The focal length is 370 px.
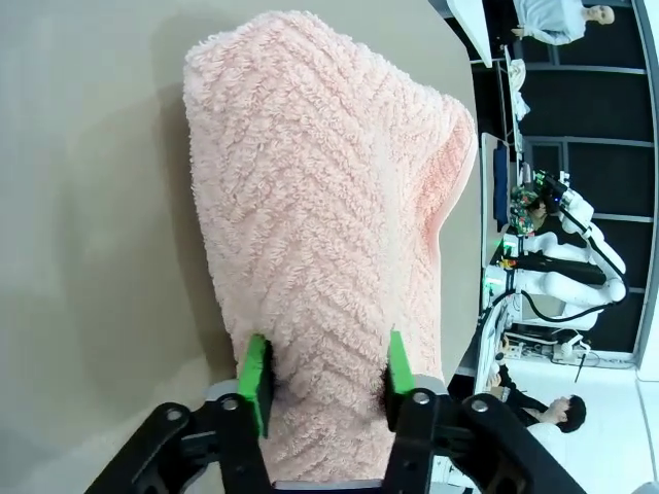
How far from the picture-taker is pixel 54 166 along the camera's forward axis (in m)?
0.09

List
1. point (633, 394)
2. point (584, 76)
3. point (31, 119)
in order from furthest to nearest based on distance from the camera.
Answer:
point (584, 76) > point (633, 394) > point (31, 119)

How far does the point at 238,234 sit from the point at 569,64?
4.79m

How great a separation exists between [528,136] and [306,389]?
4649 millimetres

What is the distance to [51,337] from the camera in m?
0.10

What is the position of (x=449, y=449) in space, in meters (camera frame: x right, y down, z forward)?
(0.037, 0.060, 0.100)

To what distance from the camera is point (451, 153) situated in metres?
0.21

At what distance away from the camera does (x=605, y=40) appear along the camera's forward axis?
293.0 cm

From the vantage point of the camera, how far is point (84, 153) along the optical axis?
10.3cm

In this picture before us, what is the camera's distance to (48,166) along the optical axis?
0.09 metres

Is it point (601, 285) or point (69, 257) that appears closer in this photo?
point (69, 257)

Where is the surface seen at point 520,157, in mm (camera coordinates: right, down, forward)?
(2097, -1033, 3624)

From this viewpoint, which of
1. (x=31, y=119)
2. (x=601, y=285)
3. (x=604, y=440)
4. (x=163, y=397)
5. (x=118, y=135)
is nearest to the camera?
(x=31, y=119)

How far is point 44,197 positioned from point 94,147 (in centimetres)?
2.4

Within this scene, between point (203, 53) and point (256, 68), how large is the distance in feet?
0.07

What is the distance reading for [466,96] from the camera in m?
0.60

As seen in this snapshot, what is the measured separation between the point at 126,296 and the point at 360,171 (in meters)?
0.10

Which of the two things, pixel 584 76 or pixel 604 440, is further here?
pixel 584 76

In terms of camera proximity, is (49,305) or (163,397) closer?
(49,305)

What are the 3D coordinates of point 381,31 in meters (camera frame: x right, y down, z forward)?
(0.047, -0.196, 0.289)

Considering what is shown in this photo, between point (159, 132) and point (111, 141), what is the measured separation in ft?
0.07

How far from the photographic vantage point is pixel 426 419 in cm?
10.0

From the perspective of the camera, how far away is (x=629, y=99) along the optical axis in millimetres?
2979
